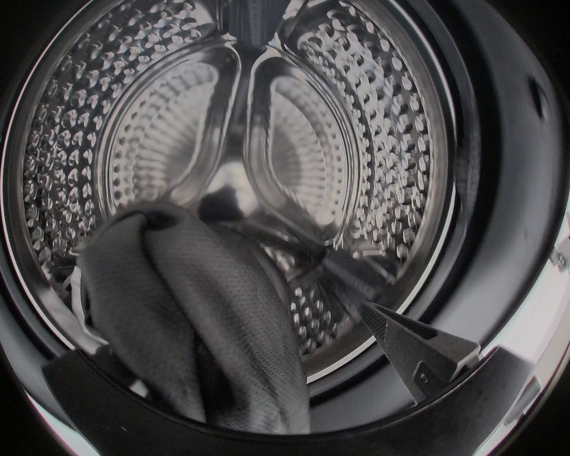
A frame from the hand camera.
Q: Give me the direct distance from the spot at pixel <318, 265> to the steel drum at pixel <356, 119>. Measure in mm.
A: 321 mm
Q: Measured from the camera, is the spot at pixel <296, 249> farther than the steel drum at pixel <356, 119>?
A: Yes
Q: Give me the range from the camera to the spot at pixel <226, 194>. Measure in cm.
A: 22.0 cm
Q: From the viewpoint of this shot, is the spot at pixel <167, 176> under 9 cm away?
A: No
